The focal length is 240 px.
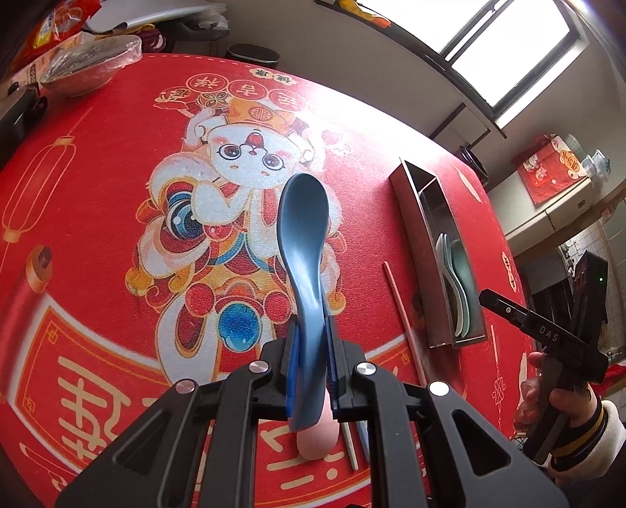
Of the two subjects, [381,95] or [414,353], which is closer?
[414,353]

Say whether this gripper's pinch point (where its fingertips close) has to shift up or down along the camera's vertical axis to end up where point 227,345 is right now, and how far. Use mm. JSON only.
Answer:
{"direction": "down", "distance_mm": 30}

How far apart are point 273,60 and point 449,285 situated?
1024 millimetres

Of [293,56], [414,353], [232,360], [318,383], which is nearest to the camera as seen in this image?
[318,383]

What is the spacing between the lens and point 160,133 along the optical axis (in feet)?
0.717

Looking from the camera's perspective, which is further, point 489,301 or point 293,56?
point 293,56

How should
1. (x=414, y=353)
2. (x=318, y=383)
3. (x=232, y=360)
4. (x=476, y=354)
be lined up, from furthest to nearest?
(x=476, y=354)
(x=414, y=353)
(x=232, y=360)
(x=318, y=383)

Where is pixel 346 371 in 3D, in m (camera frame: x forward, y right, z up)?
(0.078, 0.013, -0.039)

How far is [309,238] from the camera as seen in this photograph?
5.43 inches

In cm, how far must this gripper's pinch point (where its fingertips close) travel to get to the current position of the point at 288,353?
4.6

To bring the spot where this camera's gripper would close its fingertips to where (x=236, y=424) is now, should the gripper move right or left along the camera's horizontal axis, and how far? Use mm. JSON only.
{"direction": "left", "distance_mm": 19}

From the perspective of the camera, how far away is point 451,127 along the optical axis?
1.208 m

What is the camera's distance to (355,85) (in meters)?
1.007

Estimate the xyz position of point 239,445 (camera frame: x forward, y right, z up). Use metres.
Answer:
(0.043, -0.017, -0.044)

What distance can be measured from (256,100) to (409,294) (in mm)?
362

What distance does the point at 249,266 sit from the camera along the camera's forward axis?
0.204 metres

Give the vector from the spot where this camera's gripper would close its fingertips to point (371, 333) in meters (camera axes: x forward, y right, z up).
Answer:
(0.095, 0.060, -0.038)

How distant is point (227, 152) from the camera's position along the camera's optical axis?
24.7cm

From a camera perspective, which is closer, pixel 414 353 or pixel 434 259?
pixel 414 353

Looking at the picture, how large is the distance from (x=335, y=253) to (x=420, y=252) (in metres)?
0.120

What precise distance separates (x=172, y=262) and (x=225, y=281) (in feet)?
0.160

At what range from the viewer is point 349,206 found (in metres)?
0.289

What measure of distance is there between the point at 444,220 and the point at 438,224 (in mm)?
13

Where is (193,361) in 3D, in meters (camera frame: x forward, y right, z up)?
(0.152, -0.087, -0.075)

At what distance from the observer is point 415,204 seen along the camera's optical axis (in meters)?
0.300

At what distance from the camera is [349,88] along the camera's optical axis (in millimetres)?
1021

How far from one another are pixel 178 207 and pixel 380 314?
0.226 meters
